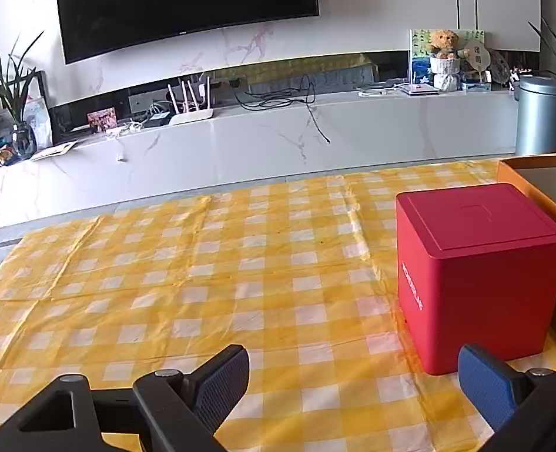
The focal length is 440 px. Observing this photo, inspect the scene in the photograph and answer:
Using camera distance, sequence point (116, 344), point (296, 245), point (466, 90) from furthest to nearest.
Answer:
1. point (466, 90)
2. point (296, 245)
3. point (116, 344)

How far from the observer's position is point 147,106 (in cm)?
206.7

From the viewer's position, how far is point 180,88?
199.4cm

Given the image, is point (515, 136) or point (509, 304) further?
point (515, 136)

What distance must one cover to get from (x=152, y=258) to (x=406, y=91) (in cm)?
162.2

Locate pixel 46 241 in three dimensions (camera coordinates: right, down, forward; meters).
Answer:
(-0.409, 0.022, 0.694)

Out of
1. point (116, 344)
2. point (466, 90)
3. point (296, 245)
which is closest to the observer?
point (116, 344)

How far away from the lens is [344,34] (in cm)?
190.6

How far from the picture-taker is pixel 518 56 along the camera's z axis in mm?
1908

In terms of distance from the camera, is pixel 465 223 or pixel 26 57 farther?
pixel 26 57

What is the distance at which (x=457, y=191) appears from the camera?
0.358m

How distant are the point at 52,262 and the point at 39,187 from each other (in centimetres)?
158.8

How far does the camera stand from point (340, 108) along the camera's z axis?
182.2 centimetres

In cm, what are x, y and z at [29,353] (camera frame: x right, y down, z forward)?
(-28.9, 13.6, 42.5)

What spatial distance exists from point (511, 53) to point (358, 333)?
212.4cm

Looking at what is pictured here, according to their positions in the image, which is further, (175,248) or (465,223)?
(175,248)

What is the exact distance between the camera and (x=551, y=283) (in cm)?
28.9

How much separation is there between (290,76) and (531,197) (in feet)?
5.912

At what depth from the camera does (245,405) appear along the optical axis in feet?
1.094

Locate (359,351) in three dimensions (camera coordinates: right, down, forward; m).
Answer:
(0.070, 0.110, 0.369)

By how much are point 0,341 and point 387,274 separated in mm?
475

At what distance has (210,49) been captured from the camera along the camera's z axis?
1.944 metres

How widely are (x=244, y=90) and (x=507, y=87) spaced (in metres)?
1.277
